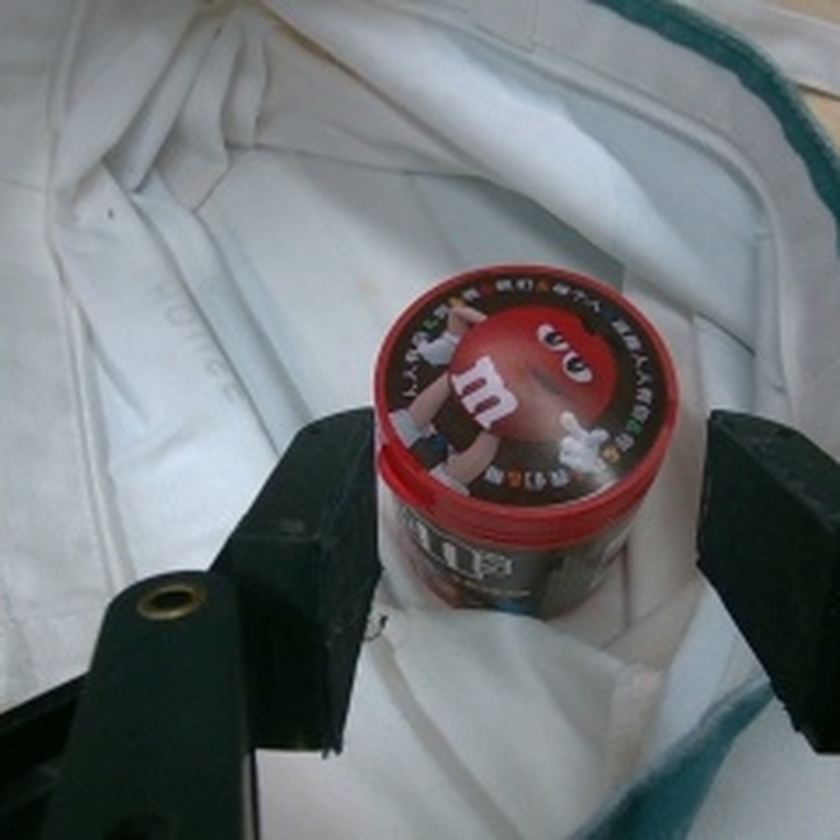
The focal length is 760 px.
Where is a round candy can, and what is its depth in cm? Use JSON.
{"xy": [523, 404], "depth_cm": 15.5}
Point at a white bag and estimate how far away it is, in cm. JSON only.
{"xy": [225, 169], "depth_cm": 29.3}
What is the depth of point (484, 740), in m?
0.18
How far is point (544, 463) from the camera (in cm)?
15.0
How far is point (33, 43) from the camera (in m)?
0.25
